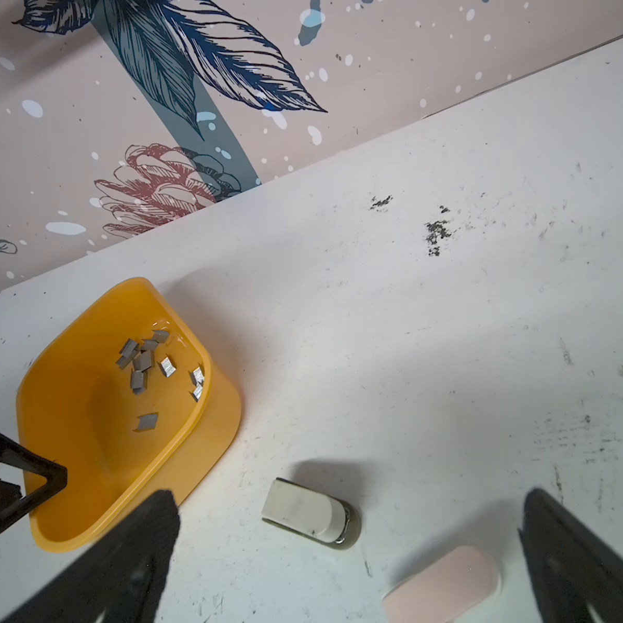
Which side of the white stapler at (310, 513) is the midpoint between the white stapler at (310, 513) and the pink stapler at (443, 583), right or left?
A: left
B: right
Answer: B
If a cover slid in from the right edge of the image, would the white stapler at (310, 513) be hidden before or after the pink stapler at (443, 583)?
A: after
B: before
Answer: A
